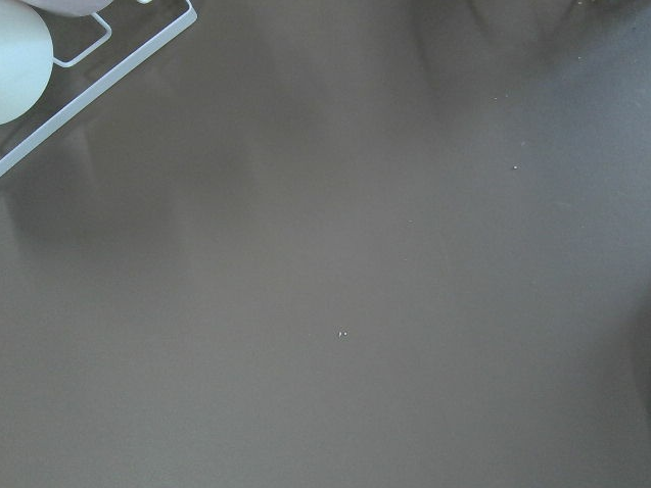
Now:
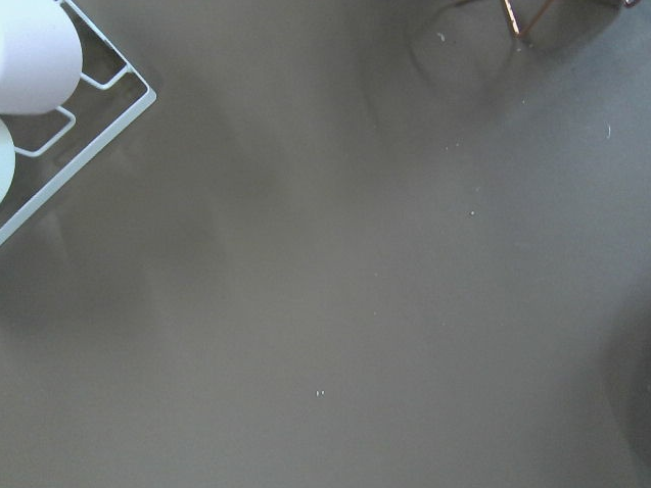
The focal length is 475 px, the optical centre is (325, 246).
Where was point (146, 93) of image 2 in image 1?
[187, 12]
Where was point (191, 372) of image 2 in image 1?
[212, 304]
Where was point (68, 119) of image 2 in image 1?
[104, 31]
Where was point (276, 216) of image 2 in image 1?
[312, 153]
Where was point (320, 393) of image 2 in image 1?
[342, 334]
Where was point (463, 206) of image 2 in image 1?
[506, 160]
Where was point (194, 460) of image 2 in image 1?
[209, 393]
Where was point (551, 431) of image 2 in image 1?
[570, 395]
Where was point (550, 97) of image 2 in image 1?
[607, 55]
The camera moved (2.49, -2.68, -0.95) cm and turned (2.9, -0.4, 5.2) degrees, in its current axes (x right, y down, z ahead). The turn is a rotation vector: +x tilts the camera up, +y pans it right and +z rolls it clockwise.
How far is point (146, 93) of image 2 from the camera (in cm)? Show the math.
In image 1: (187, 12)
Lens distortion: small
Corrected for the turn = (187, 12) rotated by (-2.9, 0.4, -5.2) degrees = (175, 54)
Disparity in y = 54 - 93 = -39 px
Pixels from centre = 54 - 246 = -192 px
Depth = (focal length * move down - pixels from centre * move ahead) / disparity = (475 * (-2.68) - (-192) * (-0.95)) / (-39) = (-1273 - 182.4) / (-39) = -1455.4 / (-39) = 37.3 cm
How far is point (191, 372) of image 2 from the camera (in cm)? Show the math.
In image 1: (212, 304)
Lens distortion: small
Corrected for the turn = (212, 304) rotated by (-2.9, 0.4, -5.2) degrees = (221, 338)
Disparity in y = 338 - 372 = -34 px
Pixels from centre = 338 - 246 = 92 px
Depth = (focal length * move down - pixels from centre * move ahead) / disparity = (475 * (-2.68) - 92 * (-0.95)) / (-34) = (-1273 - (-87.4)) / (-34) = -1185.6 / (-34) = 34.9 cm
